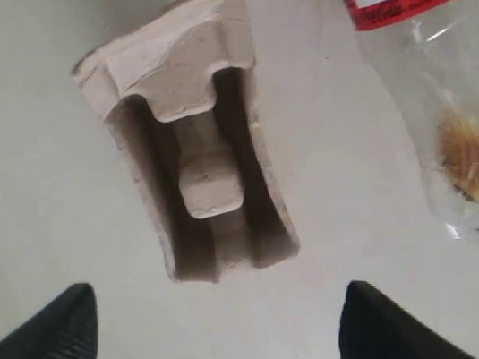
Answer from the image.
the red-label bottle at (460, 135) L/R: Right.
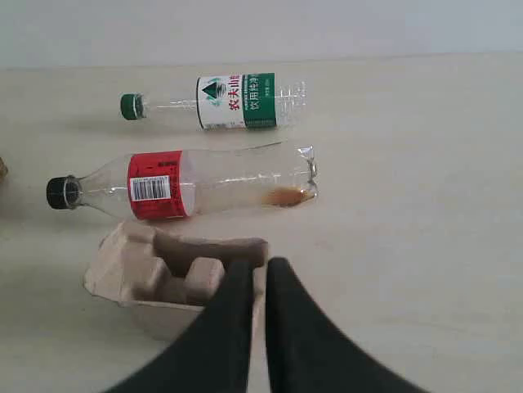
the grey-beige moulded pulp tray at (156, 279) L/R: Left.
